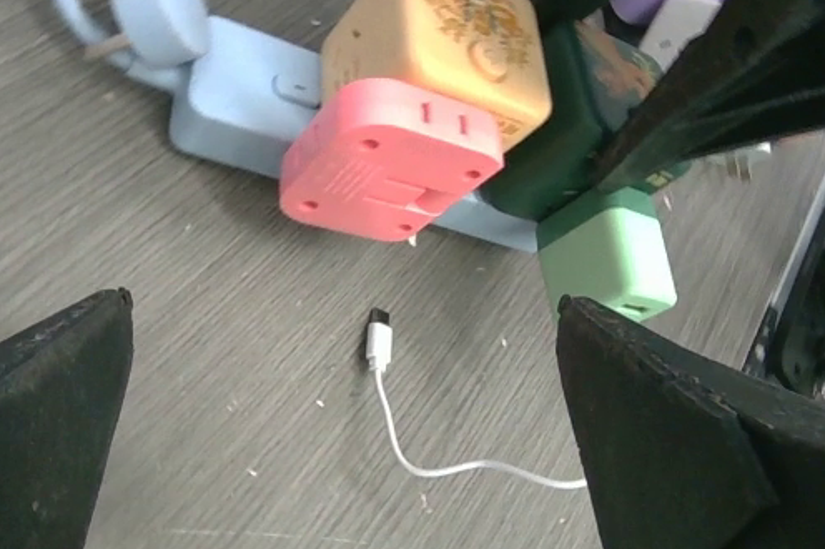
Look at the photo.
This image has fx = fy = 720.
> Suppose a fan blew on the pale blue power strip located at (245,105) from the side that faces the centre of the picture. Which way would it get pushed, left or right?
Left
> If a robot that mixes up left and right were told to grab the one on the right in this view, which of the pink plug or the pale blue power strip would it grab?
The pale blue power strip
